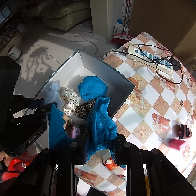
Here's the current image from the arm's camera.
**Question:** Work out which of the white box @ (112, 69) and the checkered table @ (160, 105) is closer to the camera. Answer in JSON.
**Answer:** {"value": "white box"}

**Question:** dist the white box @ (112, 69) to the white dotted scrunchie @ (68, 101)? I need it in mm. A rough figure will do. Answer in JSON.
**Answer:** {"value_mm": 157}

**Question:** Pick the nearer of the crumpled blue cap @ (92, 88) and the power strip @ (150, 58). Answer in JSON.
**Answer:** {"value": "crumpled blue cap"}

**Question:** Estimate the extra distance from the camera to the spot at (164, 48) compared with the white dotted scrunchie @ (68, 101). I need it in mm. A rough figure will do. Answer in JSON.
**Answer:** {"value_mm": 88}

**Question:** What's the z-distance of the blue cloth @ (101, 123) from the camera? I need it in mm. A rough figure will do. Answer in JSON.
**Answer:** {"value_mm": 95}

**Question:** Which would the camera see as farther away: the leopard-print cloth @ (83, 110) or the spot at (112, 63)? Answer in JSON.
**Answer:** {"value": "spot at (112, 63)"}

